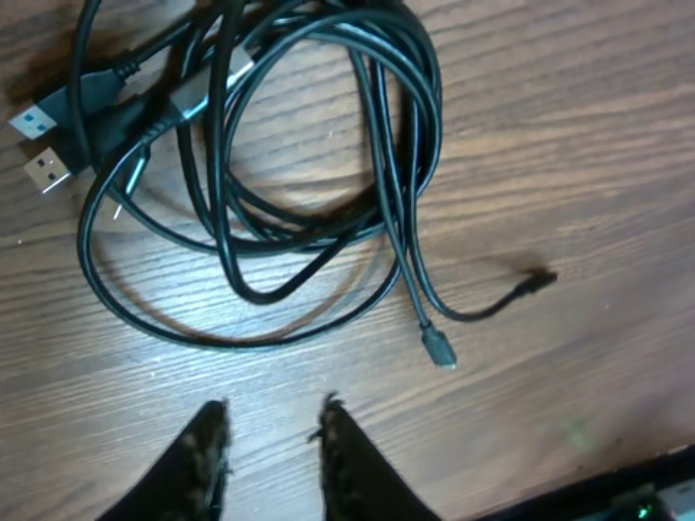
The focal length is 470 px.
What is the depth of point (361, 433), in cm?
7.8
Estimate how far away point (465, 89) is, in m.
0.204
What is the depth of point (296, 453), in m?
0.309
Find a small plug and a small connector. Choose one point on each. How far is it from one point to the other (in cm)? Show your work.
Small plug: at (435, 340), depth ≈ 27.0 cm
Small connector: at (49, 172), depth ≈ 17.1 cm
Gap in the image plane ≈ 18.9 cm
Depth gap = 27.0 - 17.1 = 9.9 cm
Distance = √(gap in the image plane² + depth gap²) = √(18.9² + 9.9²) = 21.3 cm
